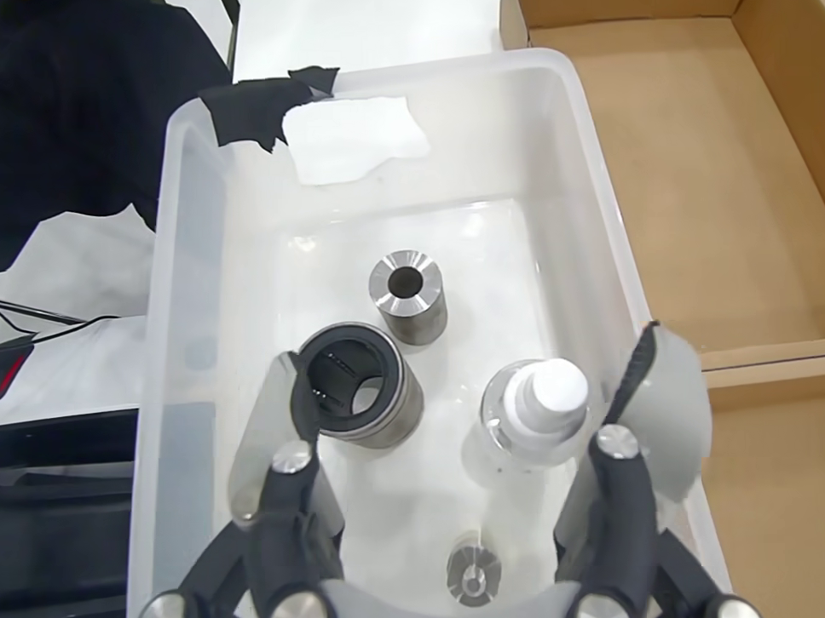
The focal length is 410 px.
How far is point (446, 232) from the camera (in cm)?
27.5
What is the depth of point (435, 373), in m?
0.25
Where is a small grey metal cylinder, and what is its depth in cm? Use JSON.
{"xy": [405, 282], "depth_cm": 21.3}
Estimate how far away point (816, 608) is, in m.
0.20
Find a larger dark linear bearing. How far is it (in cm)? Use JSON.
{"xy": [390, 409], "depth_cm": 16.9}
